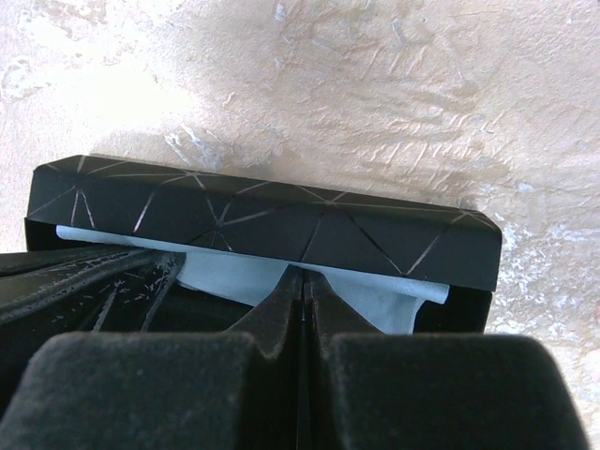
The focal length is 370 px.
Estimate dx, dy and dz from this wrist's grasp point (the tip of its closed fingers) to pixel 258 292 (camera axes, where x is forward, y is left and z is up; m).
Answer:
(0.005, 0.019, -0.011)

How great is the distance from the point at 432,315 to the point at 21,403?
12.8 cm

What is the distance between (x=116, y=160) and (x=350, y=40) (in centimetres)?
10.0

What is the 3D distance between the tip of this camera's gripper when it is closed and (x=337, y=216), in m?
0.040

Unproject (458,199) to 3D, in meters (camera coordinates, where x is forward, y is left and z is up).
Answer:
(0.135, -0.056, 0.011)

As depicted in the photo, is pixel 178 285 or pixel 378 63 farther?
pixel 178 285

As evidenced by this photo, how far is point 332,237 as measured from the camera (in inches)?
4.61

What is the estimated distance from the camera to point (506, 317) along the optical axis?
14.8 cm

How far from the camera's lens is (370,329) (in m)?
0.080

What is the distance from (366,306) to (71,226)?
0.112 m

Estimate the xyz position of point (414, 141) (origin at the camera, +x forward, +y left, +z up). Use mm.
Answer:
(131, -39, 32)

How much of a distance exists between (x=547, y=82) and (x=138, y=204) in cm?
14.1

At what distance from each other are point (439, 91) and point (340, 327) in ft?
0.293

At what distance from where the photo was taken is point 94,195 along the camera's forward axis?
125mm

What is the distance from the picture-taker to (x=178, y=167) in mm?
149

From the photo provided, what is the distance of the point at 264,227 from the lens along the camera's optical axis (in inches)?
4.69

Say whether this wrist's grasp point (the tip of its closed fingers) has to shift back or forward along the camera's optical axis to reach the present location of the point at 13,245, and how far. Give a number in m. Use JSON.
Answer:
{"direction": "forward", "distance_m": 0.026}

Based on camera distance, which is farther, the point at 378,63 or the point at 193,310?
the point at 193,310

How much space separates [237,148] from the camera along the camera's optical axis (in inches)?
5.60

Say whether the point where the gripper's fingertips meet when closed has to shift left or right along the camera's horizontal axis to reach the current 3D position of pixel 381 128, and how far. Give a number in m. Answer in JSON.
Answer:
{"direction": "right", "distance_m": 0.028}

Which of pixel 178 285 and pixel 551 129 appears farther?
pixel 178 285

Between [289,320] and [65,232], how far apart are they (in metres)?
0.094

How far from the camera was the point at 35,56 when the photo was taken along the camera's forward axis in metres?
0.143

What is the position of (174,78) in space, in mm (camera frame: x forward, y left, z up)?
(137, 49, 57)

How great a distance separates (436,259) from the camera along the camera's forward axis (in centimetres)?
11.3
